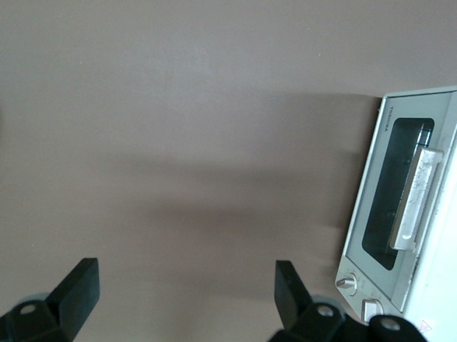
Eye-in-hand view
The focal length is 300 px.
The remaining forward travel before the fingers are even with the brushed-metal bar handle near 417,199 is 22 centimetres.
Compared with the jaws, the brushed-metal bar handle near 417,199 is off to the right.
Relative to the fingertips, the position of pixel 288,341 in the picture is lower.
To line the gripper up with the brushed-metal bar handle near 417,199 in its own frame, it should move 27 centimetres to the right and 3 centimetres down.
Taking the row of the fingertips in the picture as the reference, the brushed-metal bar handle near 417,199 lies above it.
